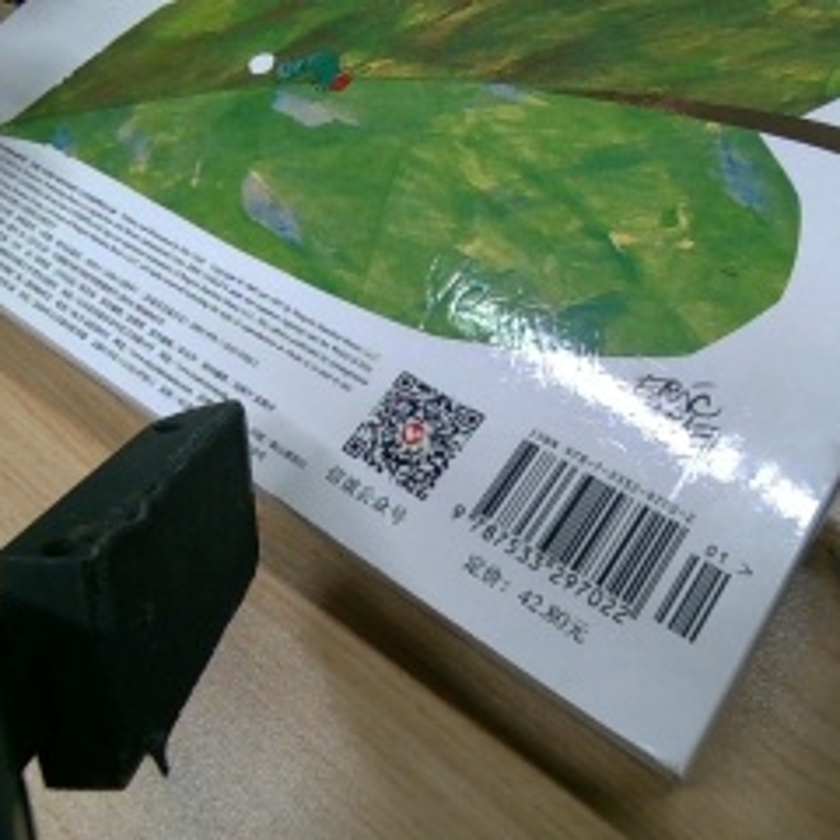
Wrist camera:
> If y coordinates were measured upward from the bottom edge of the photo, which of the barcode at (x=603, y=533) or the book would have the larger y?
The book
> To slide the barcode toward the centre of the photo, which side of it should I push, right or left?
Right
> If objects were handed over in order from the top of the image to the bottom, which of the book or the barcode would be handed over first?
The book
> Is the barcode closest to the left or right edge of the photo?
Right
